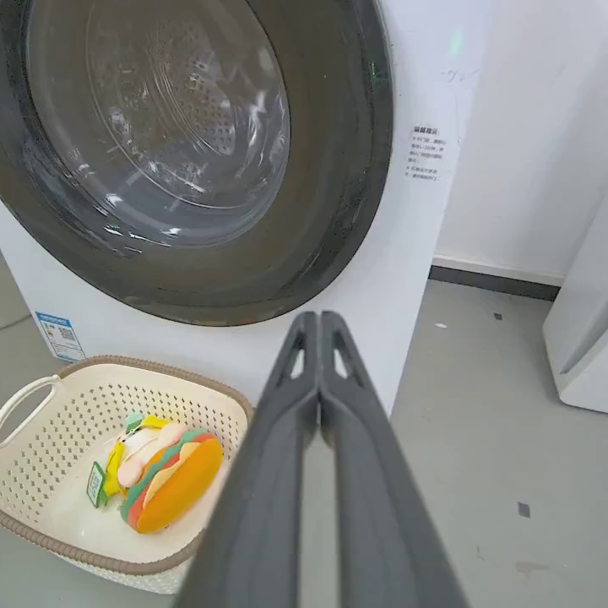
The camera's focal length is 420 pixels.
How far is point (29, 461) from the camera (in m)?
0.531
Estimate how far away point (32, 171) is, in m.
0.486
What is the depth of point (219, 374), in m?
0.645
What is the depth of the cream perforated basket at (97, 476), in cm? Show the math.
Actual size ≈ 25.3 cm
Edges: (62, 558), (147, 361)
Size in the image = √((147 - 62)² + (558 - 361)²) = 215 px
Distance from the camera = focal length · actual size / size in the image = 420 · 25.3 / 215 = 49.4 cm
